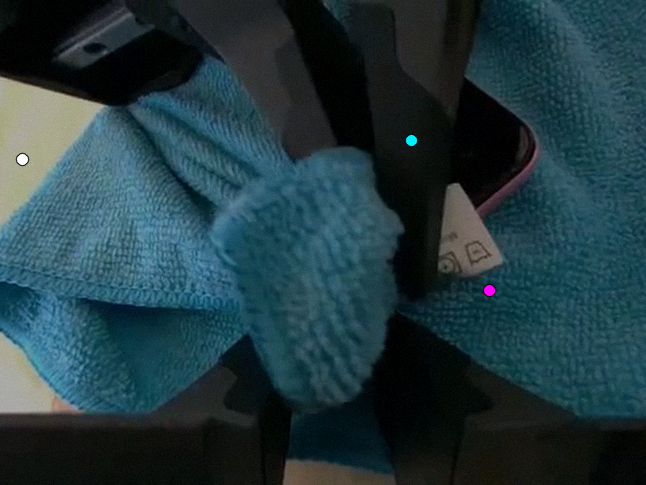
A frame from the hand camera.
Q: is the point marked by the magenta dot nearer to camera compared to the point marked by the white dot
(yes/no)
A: yes
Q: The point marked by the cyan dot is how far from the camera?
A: Looking through the camera, the point marked by the cyan dot is about 3.2 inches away.
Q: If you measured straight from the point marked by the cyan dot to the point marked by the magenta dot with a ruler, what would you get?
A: From the point marked by the cyan dot to the point marked by the magenta dot it is 1.5 inches.
